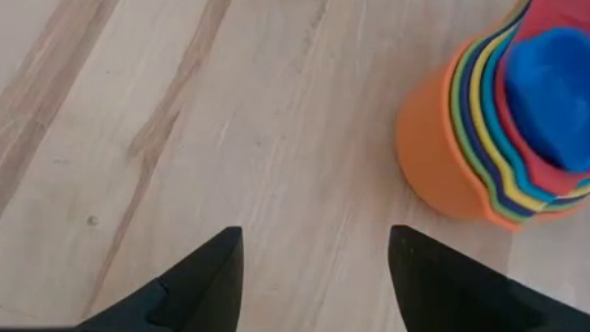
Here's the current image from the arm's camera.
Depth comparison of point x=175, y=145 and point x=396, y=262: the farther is point x=175, y=145.
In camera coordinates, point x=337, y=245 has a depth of 0.20 metres.
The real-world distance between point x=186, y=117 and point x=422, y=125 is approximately 0.11 metres.
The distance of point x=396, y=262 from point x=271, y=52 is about 0.14 metres.
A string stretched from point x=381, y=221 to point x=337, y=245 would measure 0.03 metres.
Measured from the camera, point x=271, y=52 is 0.21 metres away.
